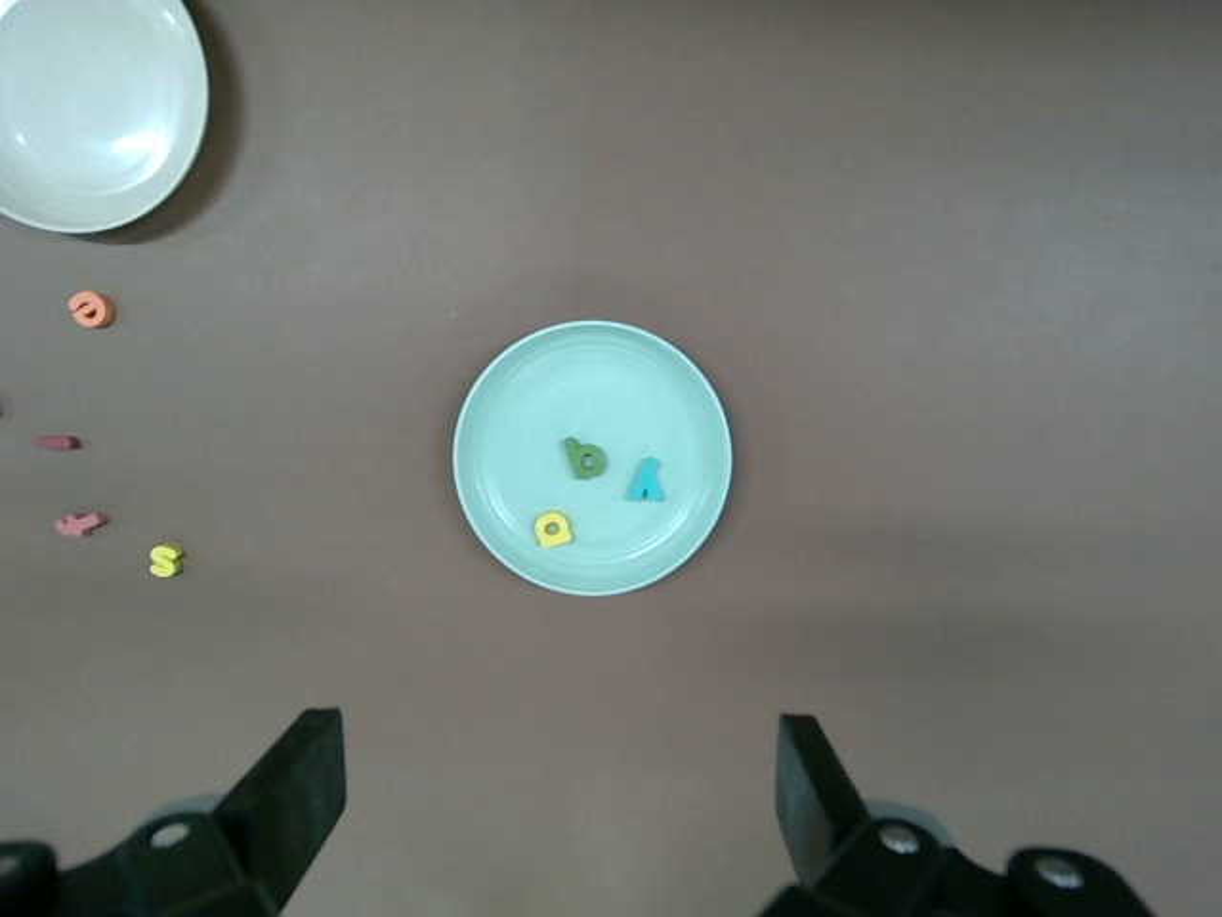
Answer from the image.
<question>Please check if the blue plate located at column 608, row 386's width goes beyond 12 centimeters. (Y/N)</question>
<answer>Y</answer>
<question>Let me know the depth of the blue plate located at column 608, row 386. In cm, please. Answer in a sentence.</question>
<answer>The distance between the lens and the blue plate located at column 608, row 386 is 53.9 centimeters.</answer>
